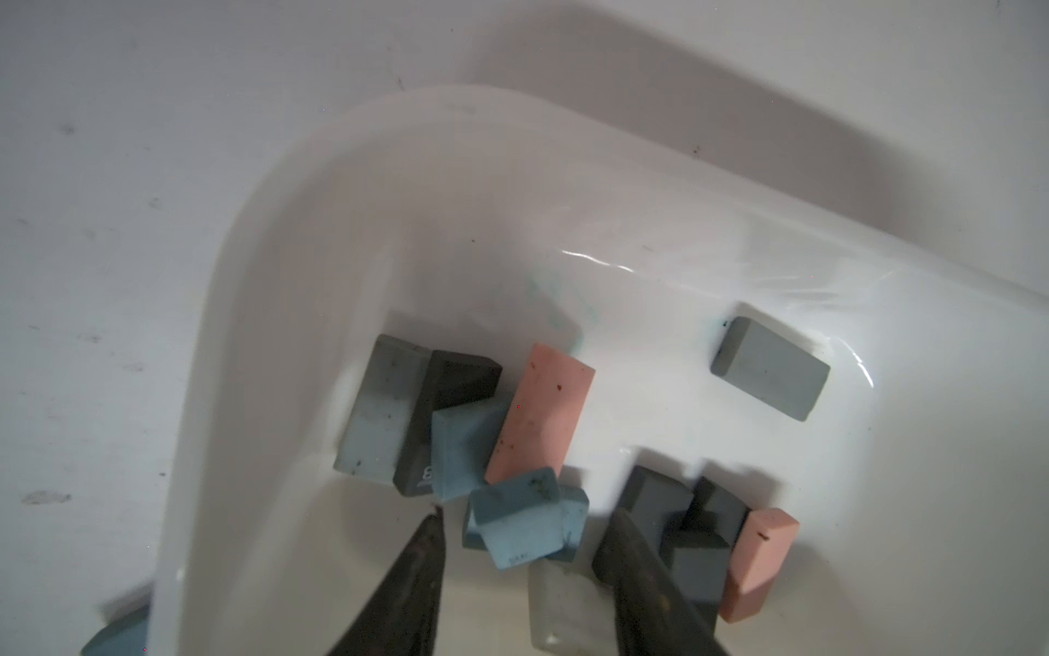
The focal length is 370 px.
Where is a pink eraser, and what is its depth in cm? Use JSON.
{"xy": [548, 402], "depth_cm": 11.9}
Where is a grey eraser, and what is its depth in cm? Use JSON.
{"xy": [759, 361], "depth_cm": 14.5}
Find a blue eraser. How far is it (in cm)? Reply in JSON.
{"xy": [464, 427], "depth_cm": 11.5}
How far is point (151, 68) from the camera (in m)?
0.110
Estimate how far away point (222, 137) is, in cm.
11.5
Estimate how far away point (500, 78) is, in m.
0.127
